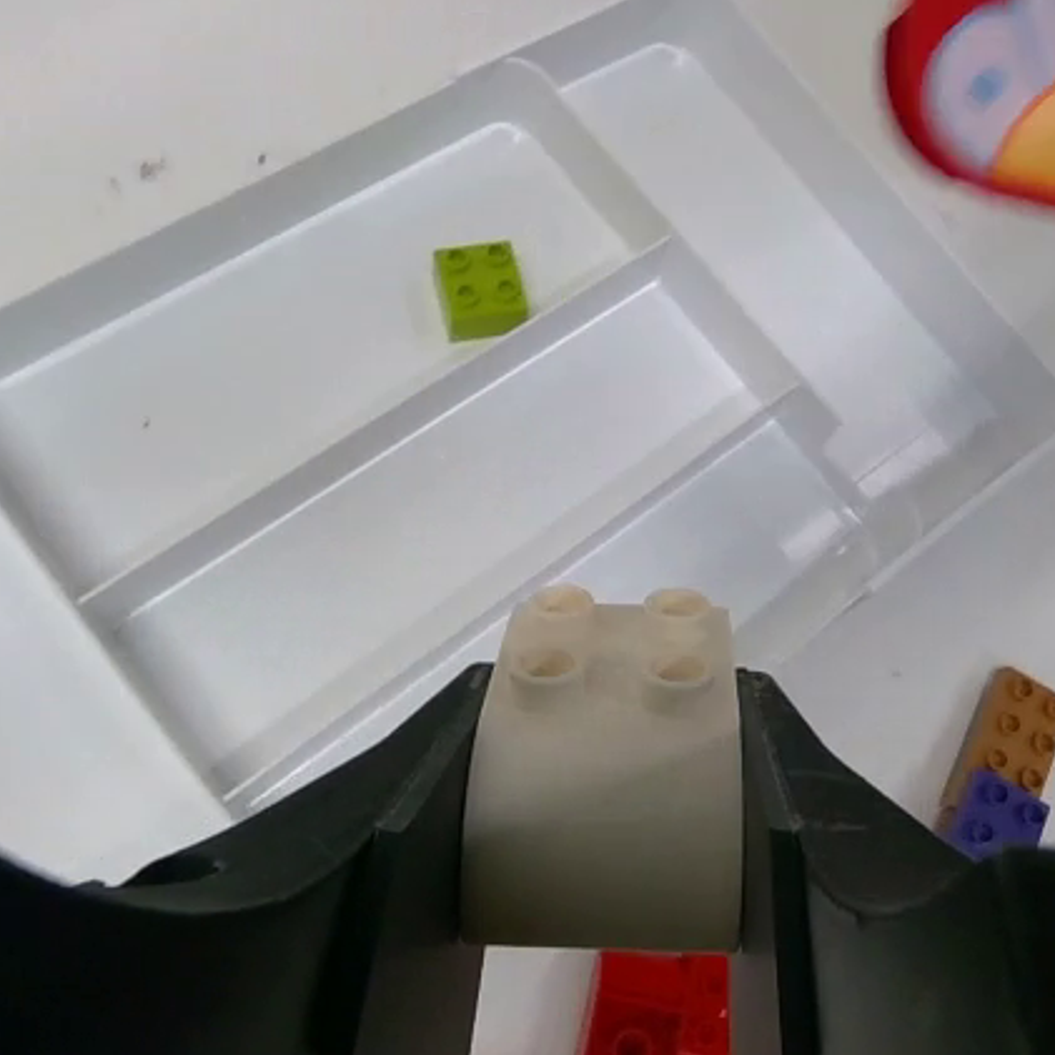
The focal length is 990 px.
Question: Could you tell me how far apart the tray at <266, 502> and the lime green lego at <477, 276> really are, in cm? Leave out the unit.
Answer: 12.1

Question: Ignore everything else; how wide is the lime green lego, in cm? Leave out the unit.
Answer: 3.2

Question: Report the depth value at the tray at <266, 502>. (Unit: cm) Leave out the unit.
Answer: 35.3

